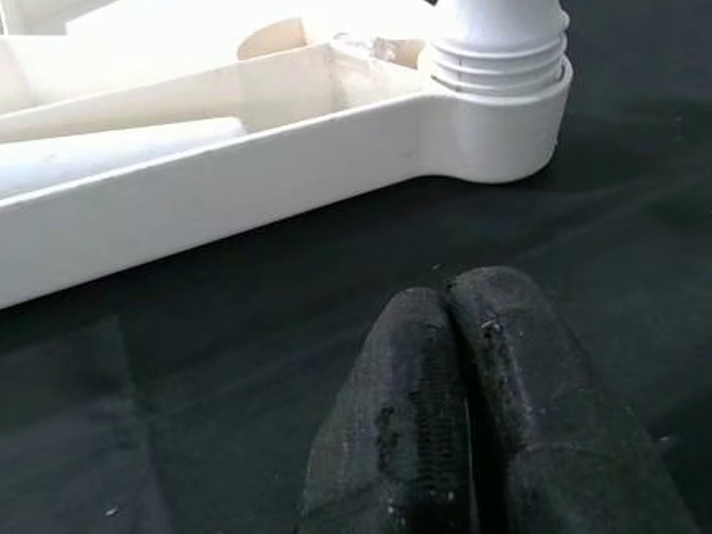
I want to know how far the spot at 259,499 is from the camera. approx. 170 millimeters
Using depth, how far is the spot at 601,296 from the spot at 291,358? approx. 102 millimeters
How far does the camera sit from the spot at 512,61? approx. 205 millimeters
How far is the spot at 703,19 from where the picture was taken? approx. 359 millimeters
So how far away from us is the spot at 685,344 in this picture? approx. 192 millimeters
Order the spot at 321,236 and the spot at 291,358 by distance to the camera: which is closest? the spot at 291,358
